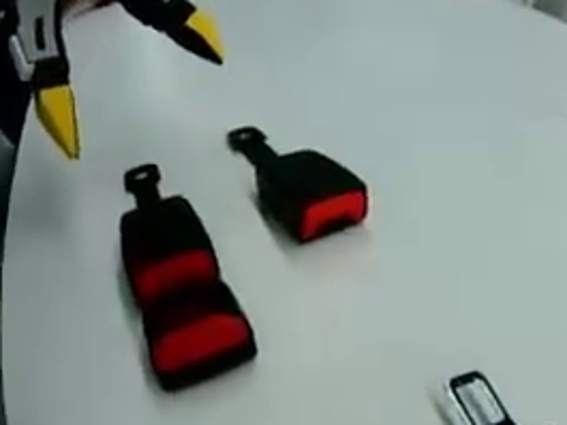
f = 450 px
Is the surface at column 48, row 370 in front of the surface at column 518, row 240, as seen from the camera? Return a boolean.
true

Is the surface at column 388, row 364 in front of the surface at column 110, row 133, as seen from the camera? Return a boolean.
true

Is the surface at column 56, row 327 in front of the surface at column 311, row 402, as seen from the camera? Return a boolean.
false

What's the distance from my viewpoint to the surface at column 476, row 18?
Looks like 0.822 meters.

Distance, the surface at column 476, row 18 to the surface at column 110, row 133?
About 0.747 meters, straight-line.

